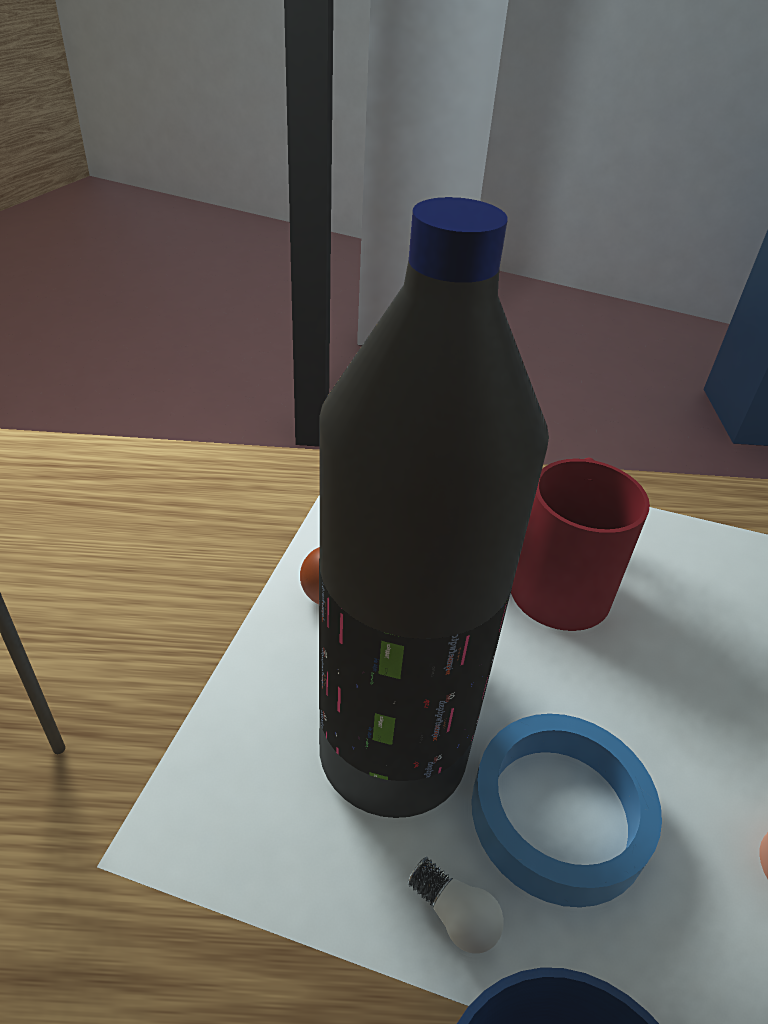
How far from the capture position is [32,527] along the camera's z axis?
1.831 ft

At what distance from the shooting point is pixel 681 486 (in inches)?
25.30

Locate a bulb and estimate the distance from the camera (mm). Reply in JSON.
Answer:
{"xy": [459, 907], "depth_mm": 349}

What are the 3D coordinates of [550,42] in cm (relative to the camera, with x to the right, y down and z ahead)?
(54.9, -154.7, 243.7)

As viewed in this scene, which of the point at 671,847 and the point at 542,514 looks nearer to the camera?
the point at 671,847

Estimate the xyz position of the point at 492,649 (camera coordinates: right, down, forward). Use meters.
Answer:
(0.050, 0.063, 0.340)

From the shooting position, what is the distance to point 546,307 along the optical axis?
2.746 m

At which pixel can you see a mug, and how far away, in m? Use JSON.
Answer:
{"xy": [575, 556], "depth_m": 0.467}

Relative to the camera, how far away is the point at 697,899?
38.3cm

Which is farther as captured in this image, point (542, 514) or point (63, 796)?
point (542, 514)

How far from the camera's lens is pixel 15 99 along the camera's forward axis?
303.1cm

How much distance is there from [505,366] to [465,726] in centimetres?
19.6

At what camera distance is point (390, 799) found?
15.45 inches

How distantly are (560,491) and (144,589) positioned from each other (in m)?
0.300

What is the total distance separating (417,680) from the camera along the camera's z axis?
32.2cm

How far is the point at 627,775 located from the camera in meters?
0.409

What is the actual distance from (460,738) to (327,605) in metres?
0.108

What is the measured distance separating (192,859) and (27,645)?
0.612 ft

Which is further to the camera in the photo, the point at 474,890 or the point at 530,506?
the point at 474,890
